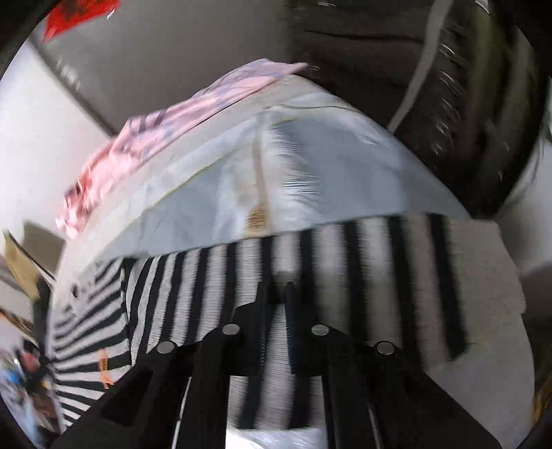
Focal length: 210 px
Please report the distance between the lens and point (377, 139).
16 cm.
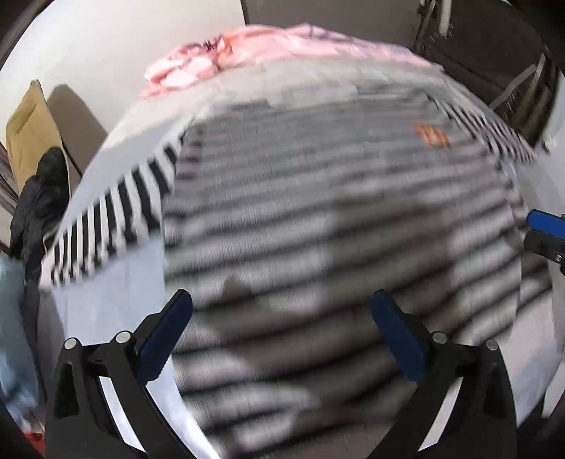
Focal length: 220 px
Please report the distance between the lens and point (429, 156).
20 cm.
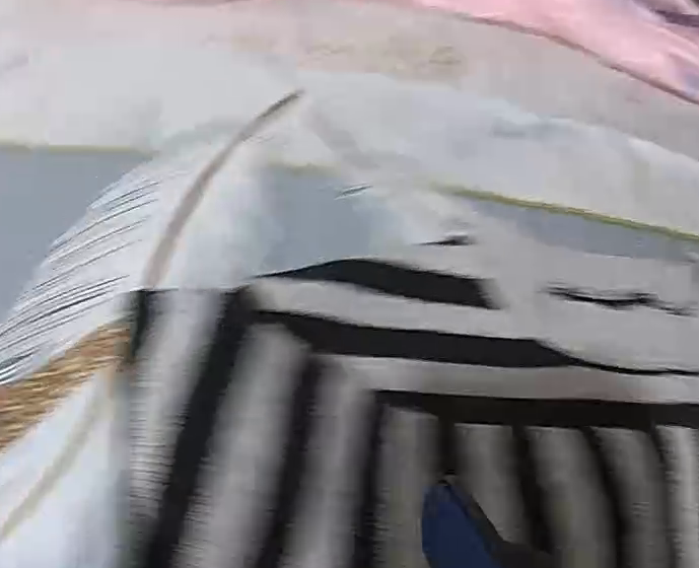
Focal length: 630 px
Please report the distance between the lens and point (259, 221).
27 cm.
